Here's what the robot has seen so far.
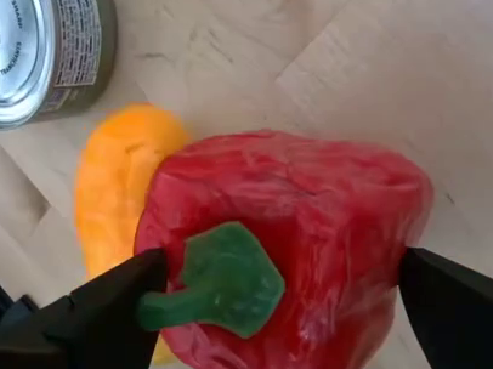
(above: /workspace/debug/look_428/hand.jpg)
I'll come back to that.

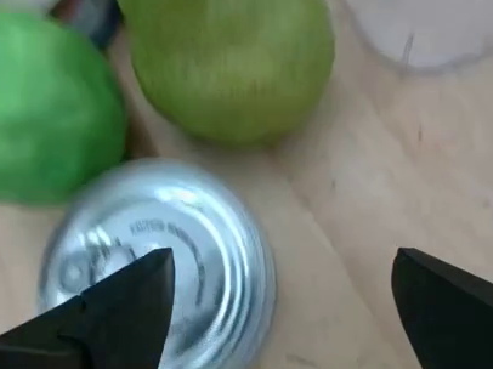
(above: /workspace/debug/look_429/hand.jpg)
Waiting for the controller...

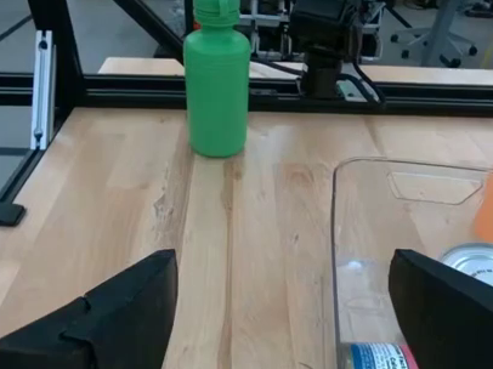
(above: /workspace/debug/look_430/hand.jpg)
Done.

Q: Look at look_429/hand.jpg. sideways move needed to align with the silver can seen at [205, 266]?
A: I need to move sideways to line up with the silver can seen at [205, 266], and the move is 2.3 cm left.
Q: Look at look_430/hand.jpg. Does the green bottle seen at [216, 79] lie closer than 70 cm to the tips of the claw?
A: Yes.
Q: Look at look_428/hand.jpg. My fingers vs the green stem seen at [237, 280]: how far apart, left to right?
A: The horizontal offset in the image from the tool tip to the green stem seen at [237, 280] is 1.2 cm left.
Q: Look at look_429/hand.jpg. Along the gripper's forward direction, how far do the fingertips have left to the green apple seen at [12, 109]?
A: Moving straight along its axis, the tool tip reaches the level of the green apple seen at [12, 109] after 4.2 cm.
